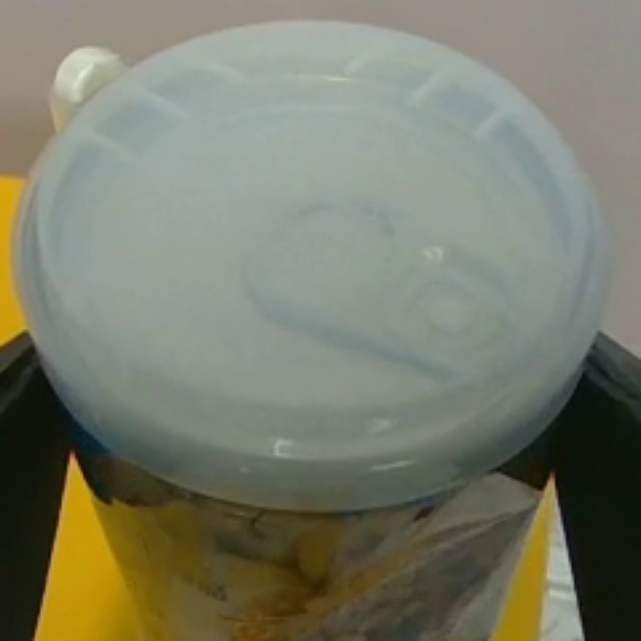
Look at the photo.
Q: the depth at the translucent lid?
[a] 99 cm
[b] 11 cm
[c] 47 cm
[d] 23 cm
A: b
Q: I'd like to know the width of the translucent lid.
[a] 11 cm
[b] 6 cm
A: b
